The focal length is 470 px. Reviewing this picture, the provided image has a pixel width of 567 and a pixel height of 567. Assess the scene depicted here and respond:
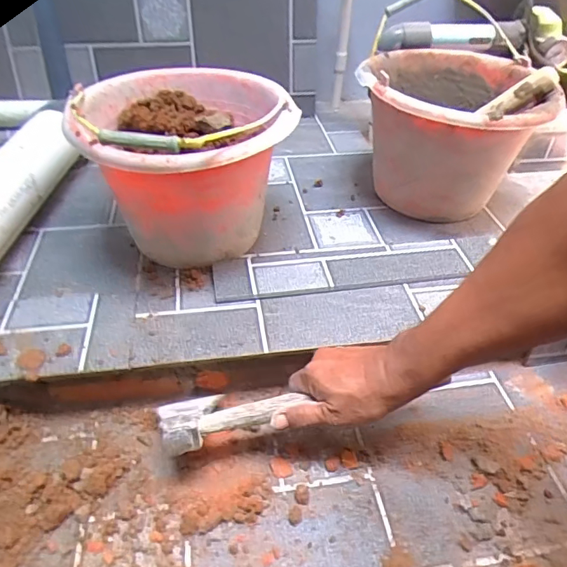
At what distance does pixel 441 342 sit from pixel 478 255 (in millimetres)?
320

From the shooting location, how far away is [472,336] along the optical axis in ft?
1.271

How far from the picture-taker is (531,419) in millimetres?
572

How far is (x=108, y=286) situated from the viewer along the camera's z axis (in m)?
0.621

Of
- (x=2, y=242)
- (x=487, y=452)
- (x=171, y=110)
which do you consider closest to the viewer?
(x=487, y=452)

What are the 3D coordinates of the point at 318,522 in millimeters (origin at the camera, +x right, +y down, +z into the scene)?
(35, 244, 481)

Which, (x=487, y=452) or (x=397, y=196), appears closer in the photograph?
(x=487, y=452)

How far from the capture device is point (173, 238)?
590 mm

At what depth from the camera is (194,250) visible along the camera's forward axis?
2.009ft

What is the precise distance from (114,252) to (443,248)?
473 millimetres

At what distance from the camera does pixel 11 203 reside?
2.077 ft

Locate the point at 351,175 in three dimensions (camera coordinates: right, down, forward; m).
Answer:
(0.125, -0.197, 0.863)

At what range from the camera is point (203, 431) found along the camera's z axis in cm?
48.1

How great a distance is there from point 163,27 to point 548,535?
3.328 feet

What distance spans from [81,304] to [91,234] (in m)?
0.159

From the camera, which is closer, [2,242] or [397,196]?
[2,242]

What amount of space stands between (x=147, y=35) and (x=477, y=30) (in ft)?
2.075

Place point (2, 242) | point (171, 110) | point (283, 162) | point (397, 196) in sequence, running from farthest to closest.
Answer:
point (283, 162) > point (397, 196) > point (171, 110) > point (2, 242)

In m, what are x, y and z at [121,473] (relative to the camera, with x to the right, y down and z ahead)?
(-0.177, 0.206, 0.513)

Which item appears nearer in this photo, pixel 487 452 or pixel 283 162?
pixel 487 452

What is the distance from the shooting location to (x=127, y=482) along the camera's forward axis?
0.508 m

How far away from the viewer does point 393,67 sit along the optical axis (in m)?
0.807

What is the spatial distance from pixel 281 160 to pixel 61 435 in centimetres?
59.2
